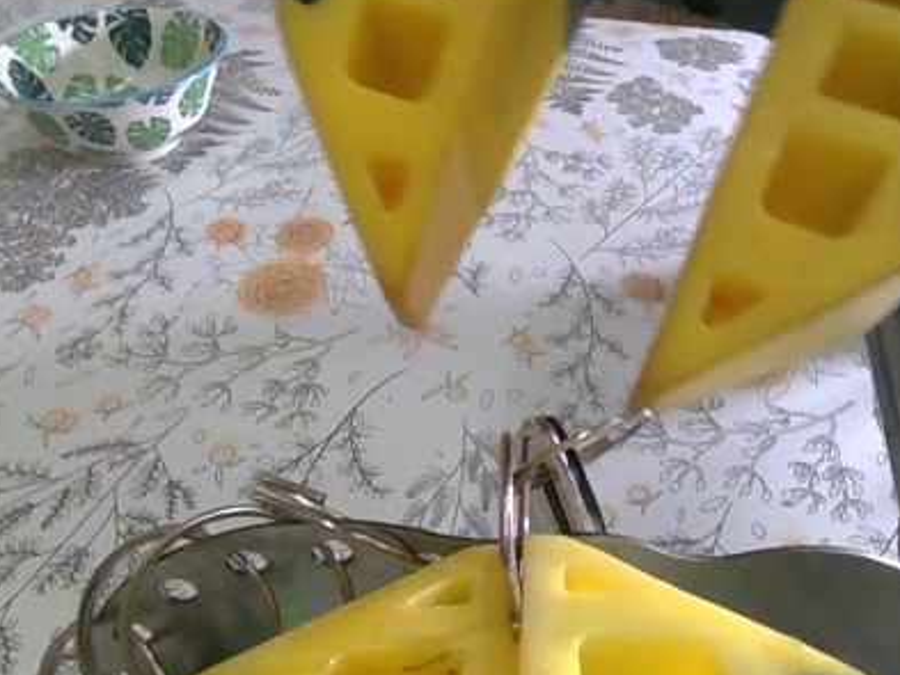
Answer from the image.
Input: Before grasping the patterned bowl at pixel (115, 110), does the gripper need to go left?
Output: yes
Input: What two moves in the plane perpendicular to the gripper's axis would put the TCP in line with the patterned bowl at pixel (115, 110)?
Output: 192 mm to the left, then 51 mm down
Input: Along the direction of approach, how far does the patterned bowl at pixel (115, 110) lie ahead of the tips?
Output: 352 mm
